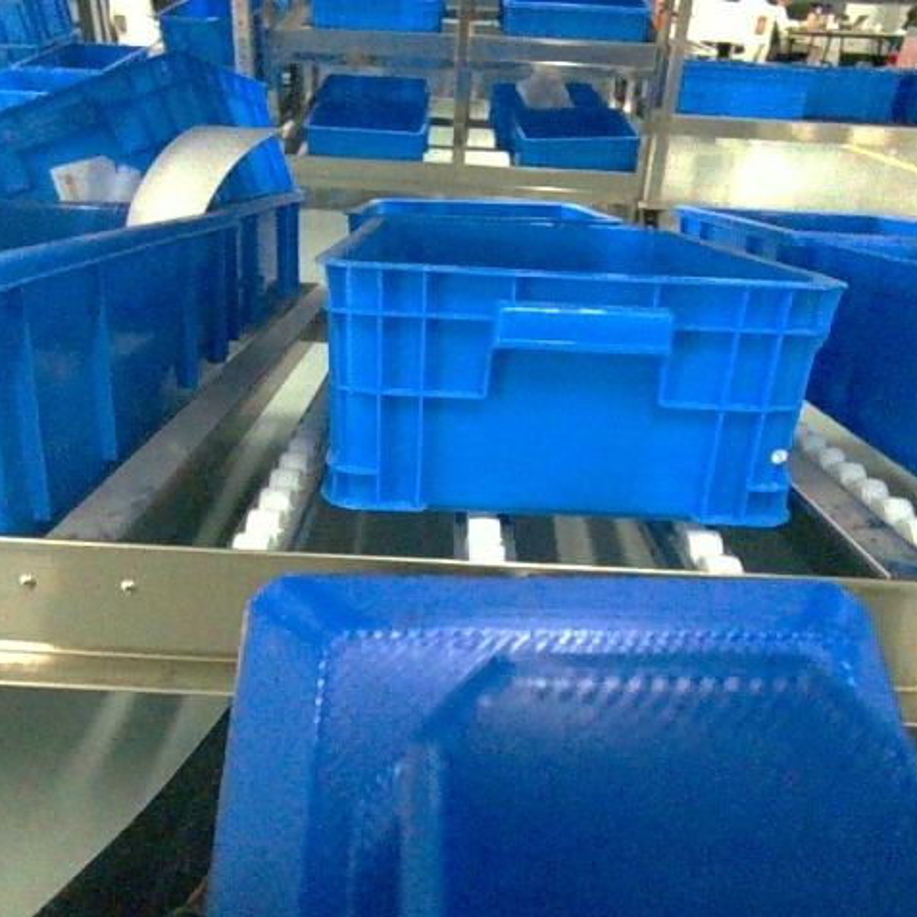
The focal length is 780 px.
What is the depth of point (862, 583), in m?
0.42
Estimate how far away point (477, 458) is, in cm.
49.4
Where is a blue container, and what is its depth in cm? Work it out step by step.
Position in the image: (600, 370)
Opposite edges: (331, 360), (804, 379)
Span in the image = sqrt((804 - 331)**2 + (379 - 360)**2) = 473 px
Actual span ~ 28.8 cm
Distance = focal length * actual span / span in the image = 780 * 28.8 / 473 = 47.5 cm
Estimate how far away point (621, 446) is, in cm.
48.9
